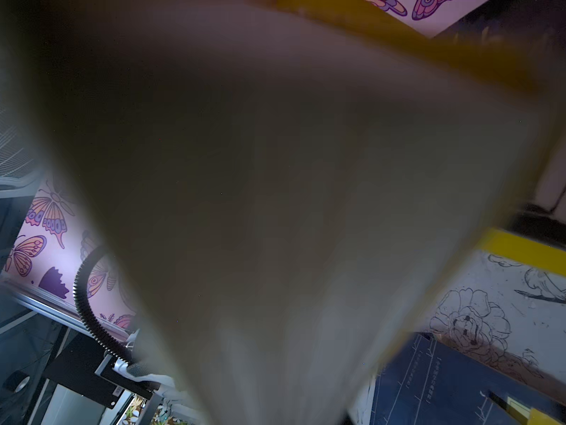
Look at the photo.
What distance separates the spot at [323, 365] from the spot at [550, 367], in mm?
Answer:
281 millimetres
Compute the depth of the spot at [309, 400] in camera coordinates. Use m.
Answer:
0.063 metres
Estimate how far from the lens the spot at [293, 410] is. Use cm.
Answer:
8.0 centimetres
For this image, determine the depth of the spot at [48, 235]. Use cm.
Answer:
72.4 centimetres
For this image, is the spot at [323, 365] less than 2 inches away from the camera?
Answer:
no
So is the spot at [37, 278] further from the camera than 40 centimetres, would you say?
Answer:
yes
